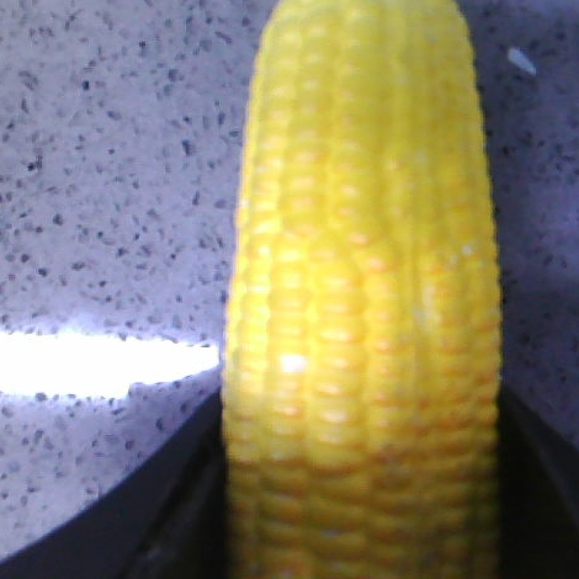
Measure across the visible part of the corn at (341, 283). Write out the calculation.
Physical size ≈ 4.2 cm
Edge pixels: (230, 283), (499, 283)
Size in the image = 499 − 230 = 269 px
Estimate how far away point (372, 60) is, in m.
0.090
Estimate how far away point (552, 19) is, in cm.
13.3
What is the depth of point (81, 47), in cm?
13.3
